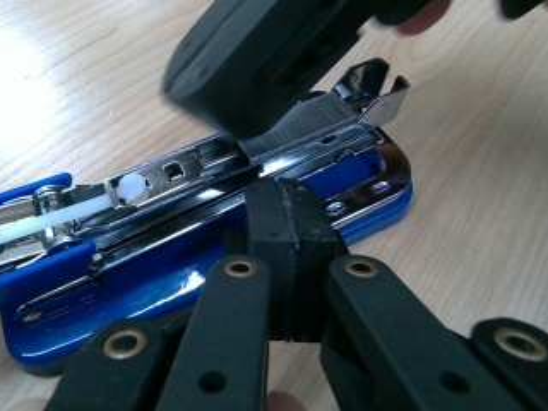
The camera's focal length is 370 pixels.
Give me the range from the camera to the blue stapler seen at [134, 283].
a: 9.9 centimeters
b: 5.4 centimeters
a
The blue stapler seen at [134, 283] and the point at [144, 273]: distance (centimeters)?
0.4 centimeters
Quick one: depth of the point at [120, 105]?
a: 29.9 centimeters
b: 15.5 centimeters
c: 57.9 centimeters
b
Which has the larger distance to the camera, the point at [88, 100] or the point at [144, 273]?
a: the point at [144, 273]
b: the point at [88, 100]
b
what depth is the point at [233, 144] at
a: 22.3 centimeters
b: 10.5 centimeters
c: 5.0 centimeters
b
